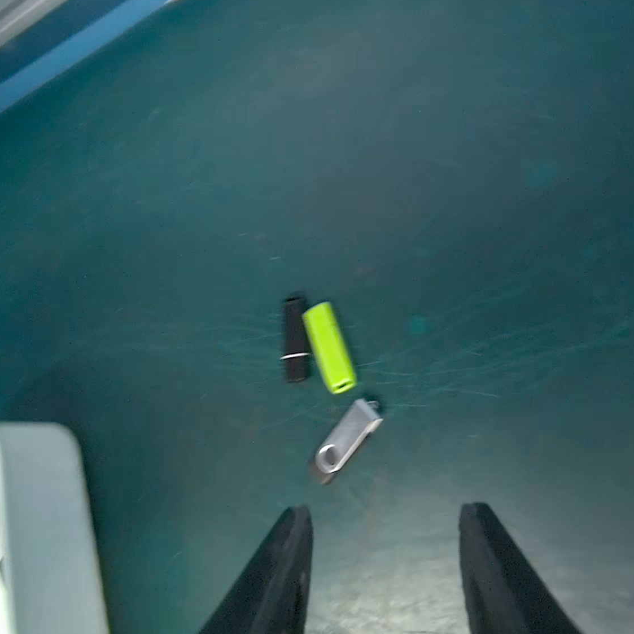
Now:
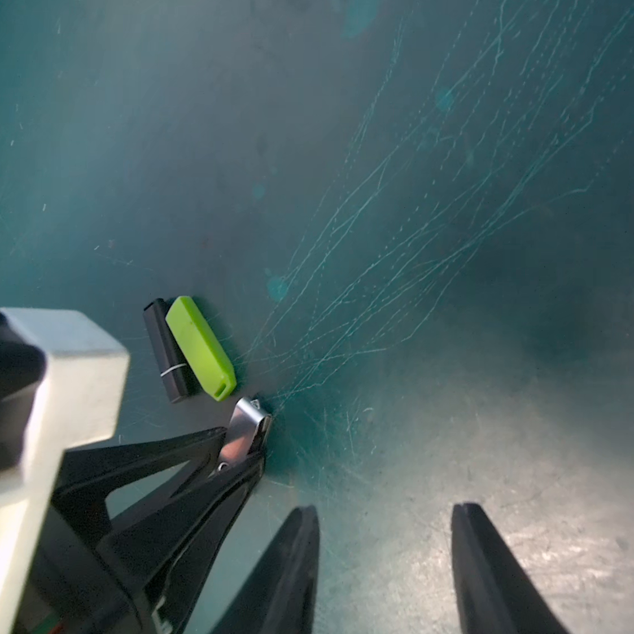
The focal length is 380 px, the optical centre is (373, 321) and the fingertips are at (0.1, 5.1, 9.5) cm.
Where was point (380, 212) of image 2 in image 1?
[521, 303]
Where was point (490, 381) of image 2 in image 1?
[575, 444]
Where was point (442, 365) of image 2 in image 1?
[541, 422]
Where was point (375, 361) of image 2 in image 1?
[487, 403]
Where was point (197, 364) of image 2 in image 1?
[326, 360]
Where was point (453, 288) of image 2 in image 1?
[563, 371]
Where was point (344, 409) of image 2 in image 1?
[449, 430]
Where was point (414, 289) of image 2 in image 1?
[532, 362]
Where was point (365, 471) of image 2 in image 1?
[455, 481]
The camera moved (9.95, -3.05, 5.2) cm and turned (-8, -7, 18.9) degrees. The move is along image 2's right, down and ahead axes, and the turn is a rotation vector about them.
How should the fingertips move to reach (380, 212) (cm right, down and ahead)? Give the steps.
Match in image 1: (521, 303)
Lens distortion: small
Corrected for the turn = (521, 303) rotated by (8, 7, -18.9) degrees = (557, 188)
Parallax in x = 557 - 380 = 177 px
Pixels from centre = 557 - 373 = 184 px
Depth = (focal length · move right - pixels from centre · move ahead) / parallax = (380 · 9.95 - 184 · 5.2) / 177 = (3781 - 956.8) / 177 = 2824.2 / 177 = 16.0 cm
Right of the camera ≈ 0.3 cm
Down from the camera ≈ -4.3 cm
From the fingertips = (right, down, depth) - fingertips = (0.3, -4.3, 16.0) - (0.1, 5.1, 9.5) = (0.2, -9.4, 6.5) cm
Between the fingers? no
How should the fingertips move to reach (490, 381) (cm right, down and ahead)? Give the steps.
Match in image 1: (575, 444)
Lens distortion: small
Corrected for the turn = (575, 444) rotated by (8, 7, -18.9) degrees = (655, 313)
Parallax in x = 655 - 490 = 165 px
Pixels from centre = 655 - 373 = 282 px
Depth = (focal length · move right - pixels from centre · move ahead) / parallax = (380 · 9.95 - 282 · 5.2) / 165 = (3781 - 1466.4) / 165 = 2314.6 / 165 = 14.0 cm
Right of the camera ≈ 4.3 cm
Down from the camera ≈ 2.0 cm
From the fingertips = (right, down, depth) - fingertips = (4.3, 2.0, 14.0) - (0.1, 5.1, 9.5) = (4.2, -3.1, 4.5) cm
Between the fingers? no
